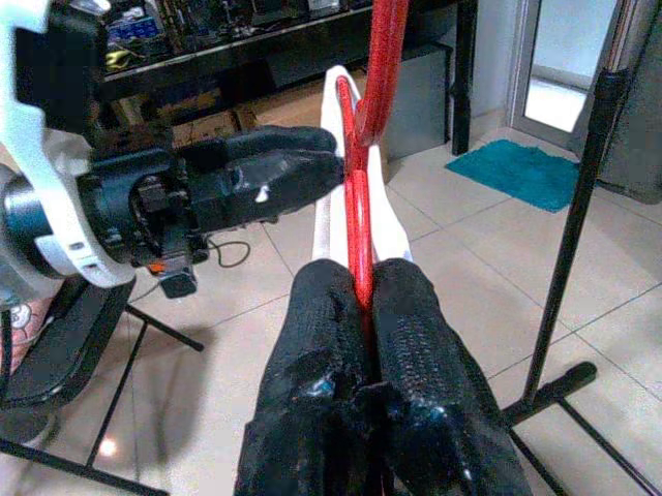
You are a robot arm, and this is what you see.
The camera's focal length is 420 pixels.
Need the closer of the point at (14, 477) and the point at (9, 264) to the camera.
the point at (9, 264)
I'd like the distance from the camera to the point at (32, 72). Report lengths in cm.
approximately 13.0 cm
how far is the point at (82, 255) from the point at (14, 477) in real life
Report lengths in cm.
approximately 121.6 cm
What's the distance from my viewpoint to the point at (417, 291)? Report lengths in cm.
approximately 7.9 cm
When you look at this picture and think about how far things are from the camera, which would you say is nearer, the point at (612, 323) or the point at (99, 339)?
the point at (99, 339)
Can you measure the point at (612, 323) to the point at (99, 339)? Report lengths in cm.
approximately 115.7 cm
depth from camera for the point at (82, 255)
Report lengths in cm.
approximately 16.3 cm
